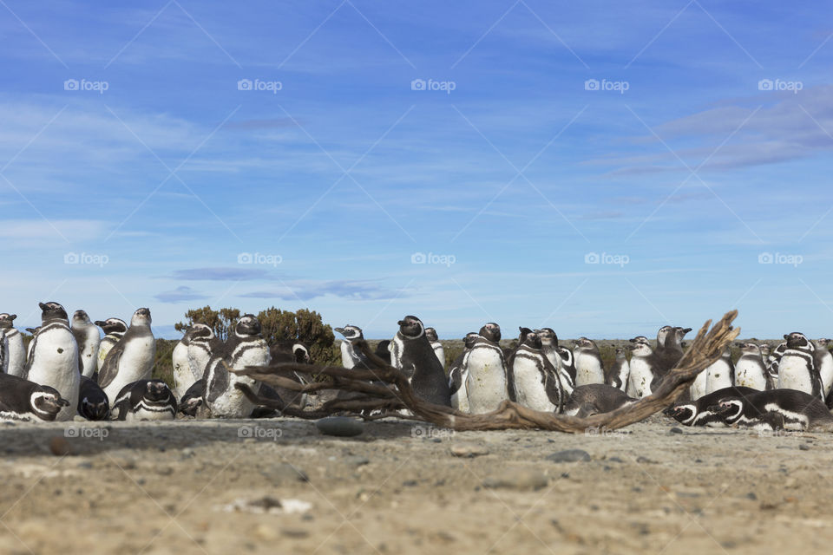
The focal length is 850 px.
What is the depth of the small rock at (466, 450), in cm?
697.9
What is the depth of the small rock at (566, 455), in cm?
684.4
